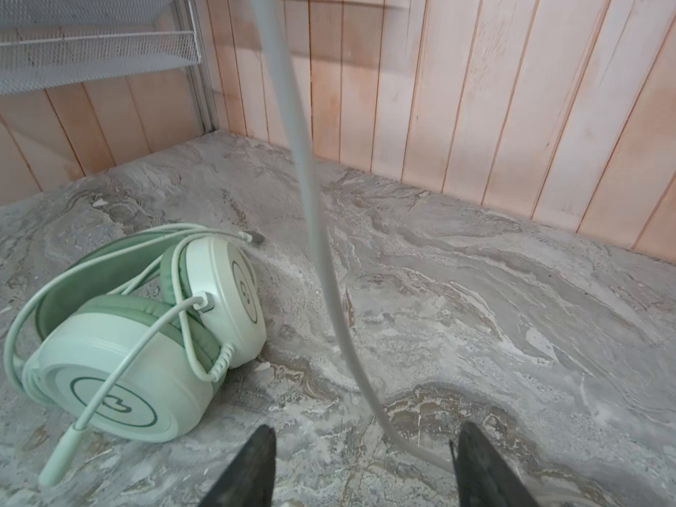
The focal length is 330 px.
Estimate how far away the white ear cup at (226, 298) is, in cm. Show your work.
Actual size ~ 9.2 cm
Edge pixels: (212, 236), (241, 364)
Apparent size = sqrt((241 - 212)**2 + (364 - 236)**2) = 131 px
Distance from the camera = focal length * actual size / apparent size = 330 * 9.2 / 131 = 23.2 cm
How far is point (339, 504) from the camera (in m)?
0.21
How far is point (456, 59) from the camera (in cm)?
47.8
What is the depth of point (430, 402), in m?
0.26
